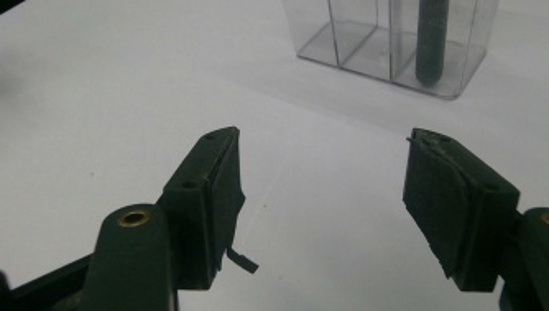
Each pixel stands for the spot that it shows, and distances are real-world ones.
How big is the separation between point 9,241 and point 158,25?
0.783 feet

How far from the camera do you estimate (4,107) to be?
338 millimetres

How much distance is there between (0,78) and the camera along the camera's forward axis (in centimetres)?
37.9

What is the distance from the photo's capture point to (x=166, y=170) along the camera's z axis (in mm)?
236

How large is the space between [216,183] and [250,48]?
0.243m

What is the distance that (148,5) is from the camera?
40.9 cm

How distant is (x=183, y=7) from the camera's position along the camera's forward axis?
0.385m

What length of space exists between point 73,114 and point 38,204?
0.089m

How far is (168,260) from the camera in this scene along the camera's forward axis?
63 mm

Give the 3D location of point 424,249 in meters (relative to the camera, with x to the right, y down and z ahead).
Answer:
(0.070, 0.043, 0.162)

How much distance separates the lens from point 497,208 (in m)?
0.069

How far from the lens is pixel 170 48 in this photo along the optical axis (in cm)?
33.5

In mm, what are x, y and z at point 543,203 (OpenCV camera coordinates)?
(127, 23, 161)

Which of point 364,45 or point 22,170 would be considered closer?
point 364,45

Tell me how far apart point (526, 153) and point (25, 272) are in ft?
0.930

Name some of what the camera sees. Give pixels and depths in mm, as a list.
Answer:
- organiser (359, 7): 204 mm

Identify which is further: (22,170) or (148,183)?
(22,170)

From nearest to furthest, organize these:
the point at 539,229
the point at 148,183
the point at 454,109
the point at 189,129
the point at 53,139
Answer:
the point at 539,229
the point at 454,109
the point at 148,183
the point at 189,129
the point at 53,139
